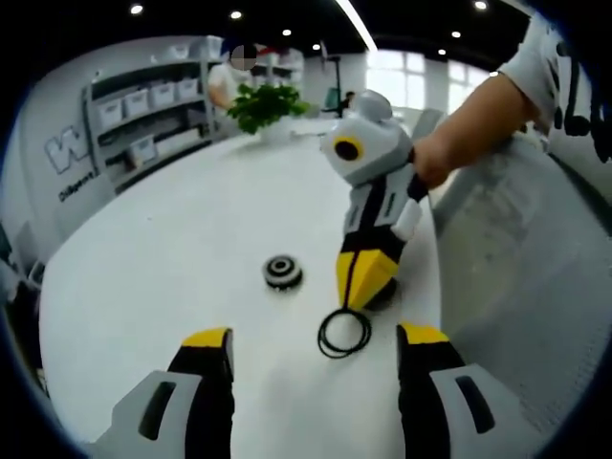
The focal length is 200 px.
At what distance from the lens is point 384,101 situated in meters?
0.152

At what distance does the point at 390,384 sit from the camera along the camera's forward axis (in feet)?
0.405

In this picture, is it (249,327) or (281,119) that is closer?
(249,327)

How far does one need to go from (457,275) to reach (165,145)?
103.87 inches

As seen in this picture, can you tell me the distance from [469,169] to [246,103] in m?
0.802

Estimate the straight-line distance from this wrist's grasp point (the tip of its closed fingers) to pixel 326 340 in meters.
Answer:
0.059

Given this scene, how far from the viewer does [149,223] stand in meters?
0.363

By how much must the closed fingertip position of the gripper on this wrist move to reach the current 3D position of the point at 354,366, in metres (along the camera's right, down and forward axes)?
(0.032, 0.052, 0.026)

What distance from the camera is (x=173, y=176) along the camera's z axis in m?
0.654

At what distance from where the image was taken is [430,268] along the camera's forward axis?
0.220m

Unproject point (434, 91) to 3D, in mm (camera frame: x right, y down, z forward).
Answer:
(2638, -3080, 2932)

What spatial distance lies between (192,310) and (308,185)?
0.335 m

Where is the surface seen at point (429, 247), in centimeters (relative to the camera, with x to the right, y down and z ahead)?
(16.6, 1.7, 25.0)

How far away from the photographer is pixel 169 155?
173.4 cm

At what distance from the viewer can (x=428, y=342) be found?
0.070 m

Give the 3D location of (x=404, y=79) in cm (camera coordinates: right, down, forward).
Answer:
(199.9, -331.9, 305.6)

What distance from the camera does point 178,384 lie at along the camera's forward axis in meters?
0.048

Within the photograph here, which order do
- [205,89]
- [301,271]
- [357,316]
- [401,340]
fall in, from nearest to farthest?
[401,340] → [357,316] → [301,271] → [205,89]

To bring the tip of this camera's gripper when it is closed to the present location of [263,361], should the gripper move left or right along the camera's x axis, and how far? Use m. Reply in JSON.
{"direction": "left", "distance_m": 0.045}

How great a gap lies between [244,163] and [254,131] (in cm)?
24.3

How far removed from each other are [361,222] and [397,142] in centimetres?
7.9

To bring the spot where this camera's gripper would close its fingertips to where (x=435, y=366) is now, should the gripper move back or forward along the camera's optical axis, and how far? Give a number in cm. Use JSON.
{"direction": "back", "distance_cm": 6.1}

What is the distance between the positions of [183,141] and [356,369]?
2.728 m

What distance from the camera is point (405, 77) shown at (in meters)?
3.020

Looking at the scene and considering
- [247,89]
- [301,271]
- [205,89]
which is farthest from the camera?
[205,89]

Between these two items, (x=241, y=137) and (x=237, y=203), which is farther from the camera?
(x=241, y=137)

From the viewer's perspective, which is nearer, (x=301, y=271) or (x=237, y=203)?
(x=301, y=271)
